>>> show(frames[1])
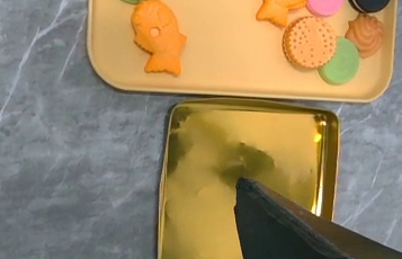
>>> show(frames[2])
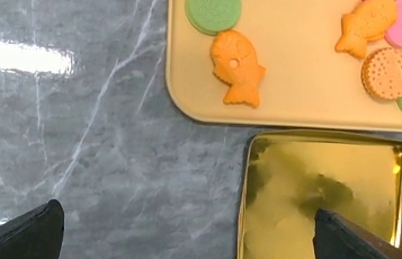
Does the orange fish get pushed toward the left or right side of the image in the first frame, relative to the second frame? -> left
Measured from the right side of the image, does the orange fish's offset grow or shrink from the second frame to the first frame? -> grow
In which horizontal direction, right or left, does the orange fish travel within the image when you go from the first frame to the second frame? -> right
